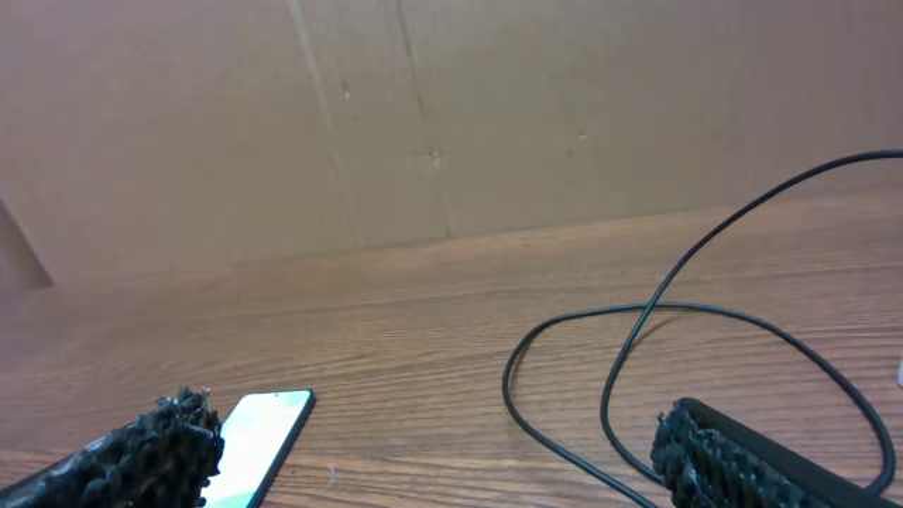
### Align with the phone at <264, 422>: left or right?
Compared with the jaws, the phone at <264, 422> is off to the left.

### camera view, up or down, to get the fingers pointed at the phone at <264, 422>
To line up on the phone at <264, 422>, the camera view shows the gripper should go down.

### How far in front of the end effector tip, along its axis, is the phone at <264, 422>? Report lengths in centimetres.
The phone at <264, 422> lies ahead of the gripper tips, along the gripper axis, by 21 centimetres.

